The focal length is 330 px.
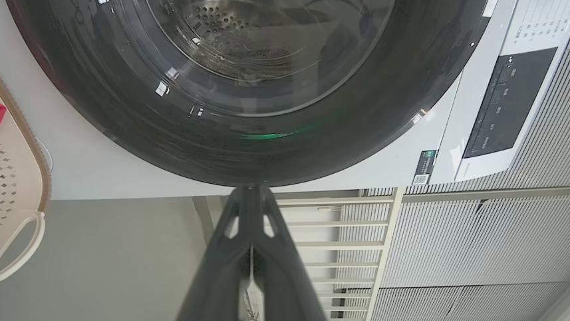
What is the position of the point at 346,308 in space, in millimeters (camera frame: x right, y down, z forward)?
(419, 1018, 2246)

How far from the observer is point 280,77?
16.80 inches

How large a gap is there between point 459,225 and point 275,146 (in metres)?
1.933

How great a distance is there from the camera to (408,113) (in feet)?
1.322

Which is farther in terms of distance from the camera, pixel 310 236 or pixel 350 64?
pixel 310 236

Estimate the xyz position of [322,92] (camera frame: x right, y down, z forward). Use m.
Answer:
(0.048, -0.088, 0.428)

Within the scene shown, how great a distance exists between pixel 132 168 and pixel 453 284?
248.8cm

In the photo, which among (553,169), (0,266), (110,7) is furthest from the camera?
(553,169)

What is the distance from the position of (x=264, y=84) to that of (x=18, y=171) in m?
0.369

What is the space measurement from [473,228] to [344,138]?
6.463 ft

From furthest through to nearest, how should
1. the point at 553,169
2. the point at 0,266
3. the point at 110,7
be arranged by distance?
the point at 553,169 > the point at 0,266 > the point at 110,7

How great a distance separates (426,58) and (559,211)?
216.3cm

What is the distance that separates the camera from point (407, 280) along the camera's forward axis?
2289 mm

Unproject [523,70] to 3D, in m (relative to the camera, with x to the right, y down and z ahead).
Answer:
(0.297, -0.112, 0.424)

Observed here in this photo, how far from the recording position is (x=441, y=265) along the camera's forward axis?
221.7 cm

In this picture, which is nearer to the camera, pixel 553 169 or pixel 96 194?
pixel 96 194

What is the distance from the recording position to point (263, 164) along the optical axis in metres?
0.450

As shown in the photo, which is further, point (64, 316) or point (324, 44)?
point (64, 316)

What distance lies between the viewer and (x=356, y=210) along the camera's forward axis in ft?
5.891

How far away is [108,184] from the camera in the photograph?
1.513 ft

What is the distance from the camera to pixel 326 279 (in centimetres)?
209.7

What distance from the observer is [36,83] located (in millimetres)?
377

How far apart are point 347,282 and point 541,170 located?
3.998 feet
